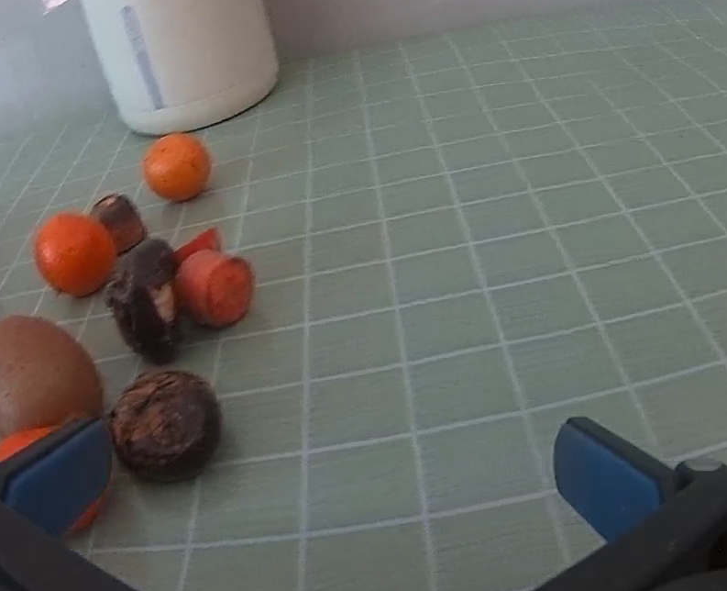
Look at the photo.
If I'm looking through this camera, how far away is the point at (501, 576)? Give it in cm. 17.4 cm
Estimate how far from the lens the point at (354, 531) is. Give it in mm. 197 mm
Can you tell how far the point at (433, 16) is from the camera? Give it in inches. 21.5 in
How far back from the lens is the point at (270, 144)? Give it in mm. 423 mm
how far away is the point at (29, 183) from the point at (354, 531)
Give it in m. 0.399 m
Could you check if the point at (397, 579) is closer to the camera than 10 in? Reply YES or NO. YES
